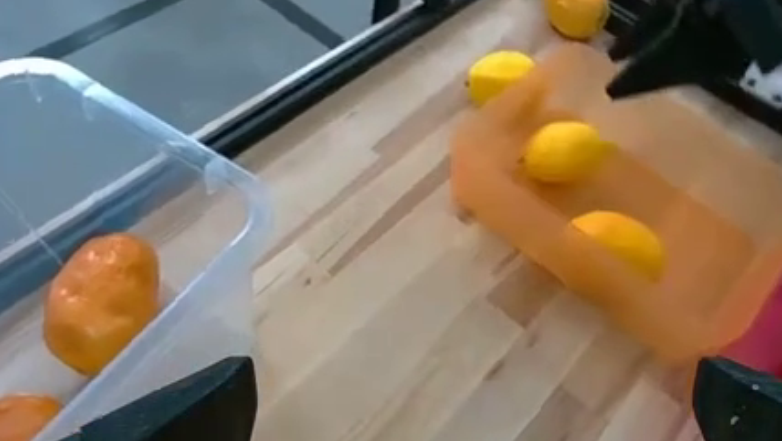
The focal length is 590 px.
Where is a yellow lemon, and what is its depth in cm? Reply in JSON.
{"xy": [612, 227], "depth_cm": 44.5}
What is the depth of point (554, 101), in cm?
55.5
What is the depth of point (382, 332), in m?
0.43
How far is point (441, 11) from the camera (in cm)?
61.5
